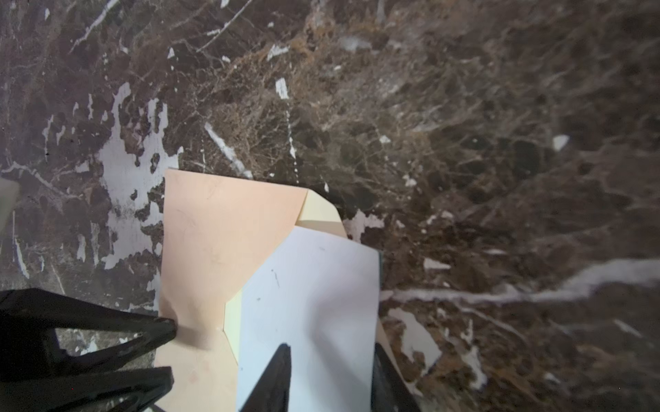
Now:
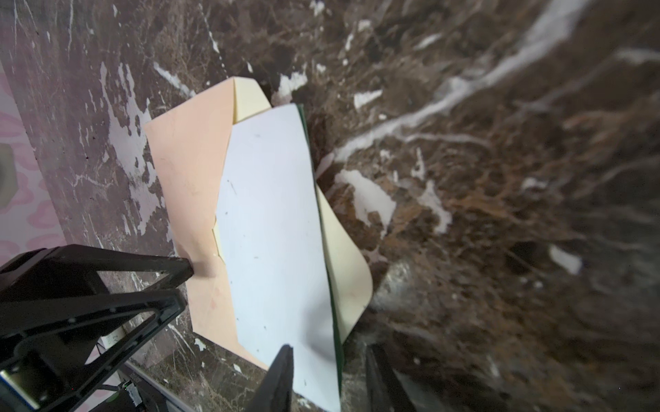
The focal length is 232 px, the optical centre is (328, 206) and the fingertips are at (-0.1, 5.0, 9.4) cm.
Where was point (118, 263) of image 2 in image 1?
[91, 321]
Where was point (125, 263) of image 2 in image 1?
[100, 322]
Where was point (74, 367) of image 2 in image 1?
out of view
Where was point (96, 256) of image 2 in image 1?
[66, 311]
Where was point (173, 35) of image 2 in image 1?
[243, 115]
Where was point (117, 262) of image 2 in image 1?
[90, 321]
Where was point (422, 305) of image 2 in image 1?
out of view
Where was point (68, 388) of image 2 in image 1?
out of view
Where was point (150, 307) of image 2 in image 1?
[134, 391]
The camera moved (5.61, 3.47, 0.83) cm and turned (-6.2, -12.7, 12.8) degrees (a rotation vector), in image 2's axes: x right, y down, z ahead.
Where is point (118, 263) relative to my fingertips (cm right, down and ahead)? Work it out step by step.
Same point in image 1: (91, 321)
Lens distortion: small
Without the rotation = (91, 321) rotated by (6.2, 12.7, -12.8) degrees = (207, 311)
Parallax in x = 207 - 118 = 89 px
Pixels from centre = 207 - 328 = -121 px
Depth = (focal length * move right - pixels from centre * move ahead) / parallax = (232 * 5.61 - (-121) * 0.83) / 89 = (1301.52 - (-100.43)) / 89 = 1401.95 / 89 = 15.8 cm
Right of the camera ≈ -14.4 cm
Down from the camera ≈ 3.6 cm
From the fingertips = (right, down, depth) - fingertips = (-14.4, 3.6, 15.8) - (-0.1, 5.0, 9.4) = (-14.3, -1.4, 6.4) cm
Between the fingers? no
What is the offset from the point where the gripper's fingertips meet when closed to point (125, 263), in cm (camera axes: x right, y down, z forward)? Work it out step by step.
Same point in image 1: (100, 322)
Lens distortion: small
Without the rotation = (100, 322) rotated by (6.2, 12.7, -12.8) degrees = (213, 311)
Parallax in x = 213 - 125 = 88 px
Pixels from centre = 213 - 328 = -115 px
Depth = (focal length * move right - pixels from centre * move ahead) / parallax = (232 * 5.61 - (-115) * 0.83) / 88 = (1301.52 - (-95.45)) / 88 = 1396.97 / 88 = 15.9 cm
Right of the camera ≈ -14.0 cm
Down from the camera ≈ 3.7 cm
From the fingertips = (right, down, depth) - fingertips = (-14.0, 3.7, 15.9) - (-0.1, 5.0, 9.4) = (-13.9, -1.3, 6.5) cm
Between the fingers? no
